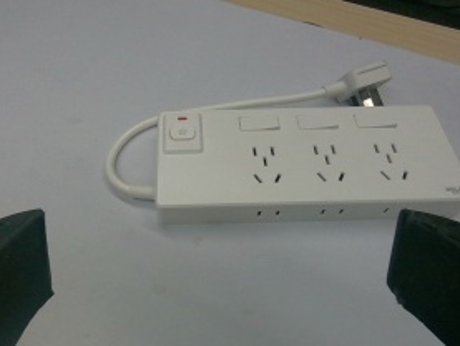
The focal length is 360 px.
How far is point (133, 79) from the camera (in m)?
0.338
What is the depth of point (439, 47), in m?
0.375
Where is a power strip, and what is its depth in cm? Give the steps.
Position in the image: (316, 167)
Edges: (111, 149), (448, 138)
Size in the image = √((448 − 111)² + (149 − 138)²) = 337 px
Physical size ≈ 25.1 cm
Distance = focal length × physical size / size in the image = 360 × 25.1 / 337 = 26.8 cm
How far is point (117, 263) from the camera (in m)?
0.244
